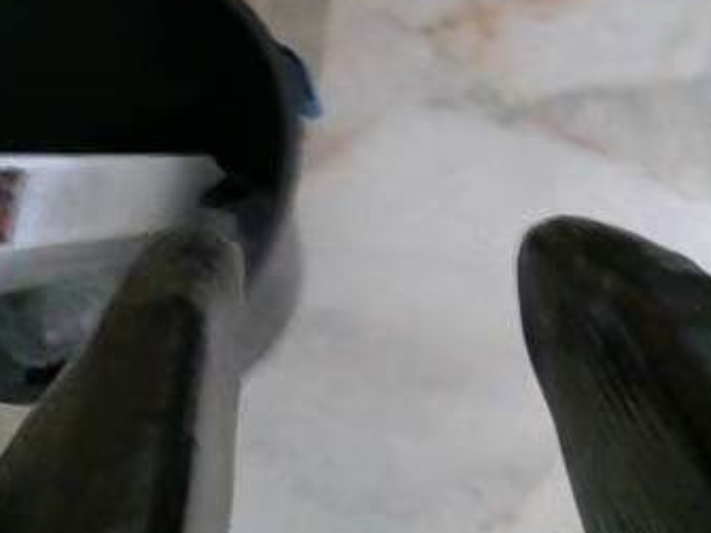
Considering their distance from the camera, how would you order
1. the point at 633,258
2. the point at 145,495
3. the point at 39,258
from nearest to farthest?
the point at 145,495, the point at 633,258, the point at 39,258

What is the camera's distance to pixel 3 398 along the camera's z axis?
459 mm

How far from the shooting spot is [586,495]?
0.090 m

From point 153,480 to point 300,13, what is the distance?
777 mm

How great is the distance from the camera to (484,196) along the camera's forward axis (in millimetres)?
744

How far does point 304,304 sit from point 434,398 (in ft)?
0.427

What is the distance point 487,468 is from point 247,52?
376 mm

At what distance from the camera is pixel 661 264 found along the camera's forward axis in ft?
0.259

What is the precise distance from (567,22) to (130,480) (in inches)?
30.72

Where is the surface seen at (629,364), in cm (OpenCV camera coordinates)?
(2.3, 0.8, 7.5)

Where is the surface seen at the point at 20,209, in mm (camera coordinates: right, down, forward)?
(-191, -33, 473)

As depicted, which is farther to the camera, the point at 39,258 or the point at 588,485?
the point at 39,258

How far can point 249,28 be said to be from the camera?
1.589ft

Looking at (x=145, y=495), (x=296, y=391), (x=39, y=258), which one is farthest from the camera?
(x=296, y=391)

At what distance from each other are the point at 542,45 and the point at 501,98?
63mm

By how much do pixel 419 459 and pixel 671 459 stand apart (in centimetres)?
64.9

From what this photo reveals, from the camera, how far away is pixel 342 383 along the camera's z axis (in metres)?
0.716

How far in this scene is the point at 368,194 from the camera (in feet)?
2.454

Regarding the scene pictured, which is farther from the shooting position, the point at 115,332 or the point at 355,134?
the point at 355,134

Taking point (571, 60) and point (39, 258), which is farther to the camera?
point (571, 60)

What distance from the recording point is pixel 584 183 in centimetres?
74.1

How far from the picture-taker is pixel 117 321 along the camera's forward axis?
0.071 m

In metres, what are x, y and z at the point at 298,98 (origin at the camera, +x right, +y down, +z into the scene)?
(-0.033, -0.096, 0.481)
